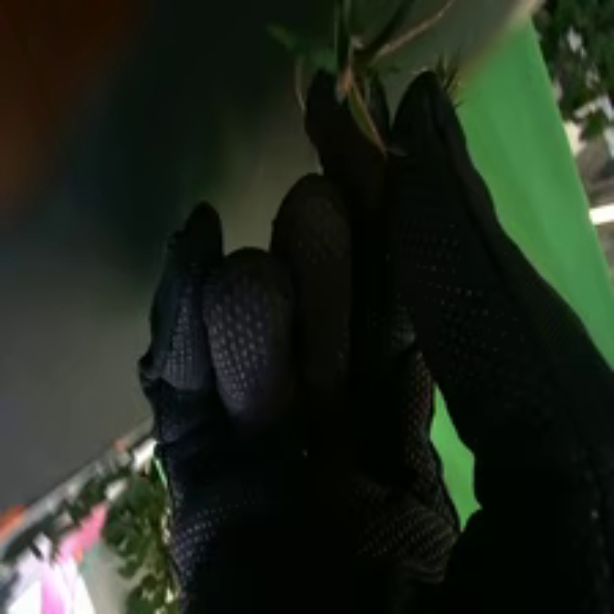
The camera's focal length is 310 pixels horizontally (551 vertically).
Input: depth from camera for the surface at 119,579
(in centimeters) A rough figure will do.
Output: 277 cm
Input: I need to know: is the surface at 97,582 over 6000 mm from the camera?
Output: no
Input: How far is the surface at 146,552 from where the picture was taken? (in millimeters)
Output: 2920 mm
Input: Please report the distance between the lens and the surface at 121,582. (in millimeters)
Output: 2769 mm
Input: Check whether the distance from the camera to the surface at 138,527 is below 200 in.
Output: yes
